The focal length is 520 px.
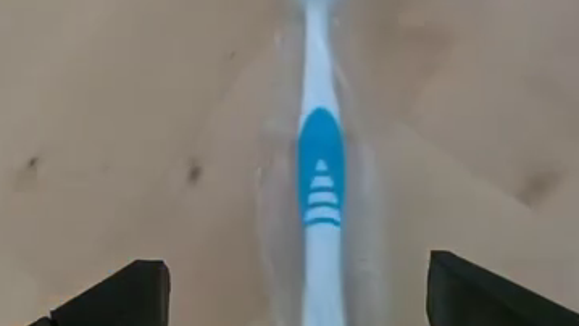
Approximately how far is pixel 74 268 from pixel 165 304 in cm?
5.6

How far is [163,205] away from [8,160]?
0.048 m

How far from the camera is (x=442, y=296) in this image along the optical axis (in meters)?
0.100

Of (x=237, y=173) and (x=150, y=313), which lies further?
(x=237, y=173)

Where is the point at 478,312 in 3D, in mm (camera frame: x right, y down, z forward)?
(31, 25, 88)

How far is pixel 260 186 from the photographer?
14.6cm

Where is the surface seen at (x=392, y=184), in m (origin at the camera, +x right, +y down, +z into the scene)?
(0.028, 0.006, 0.147)

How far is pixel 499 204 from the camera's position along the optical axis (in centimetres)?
14.6

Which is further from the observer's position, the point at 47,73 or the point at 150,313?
the point at 47,73

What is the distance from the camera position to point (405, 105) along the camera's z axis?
151 millimetres

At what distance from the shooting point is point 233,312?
0.458 ft

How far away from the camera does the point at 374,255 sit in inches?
5.64

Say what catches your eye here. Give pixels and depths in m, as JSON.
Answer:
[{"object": "wrapped toothbrush", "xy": [316, 205], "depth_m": 0.142}]

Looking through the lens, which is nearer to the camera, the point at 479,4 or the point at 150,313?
the point at 150,313

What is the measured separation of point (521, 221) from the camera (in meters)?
0.145

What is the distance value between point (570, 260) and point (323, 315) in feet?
0.221

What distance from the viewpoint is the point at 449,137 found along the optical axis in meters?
0.149

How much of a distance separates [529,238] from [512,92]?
0.041 metres
